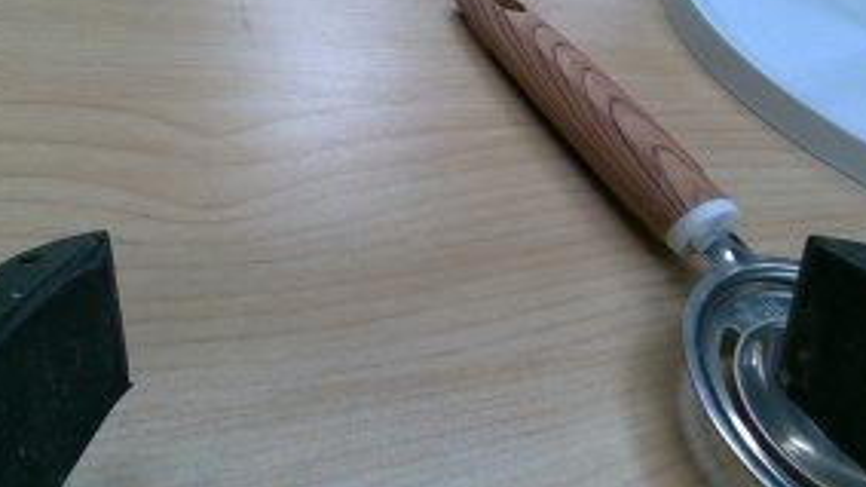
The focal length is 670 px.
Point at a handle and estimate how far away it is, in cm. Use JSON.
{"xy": [650, 173], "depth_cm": 16.8}
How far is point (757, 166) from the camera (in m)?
0.207
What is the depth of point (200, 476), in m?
0.112
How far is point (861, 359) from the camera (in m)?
0.083
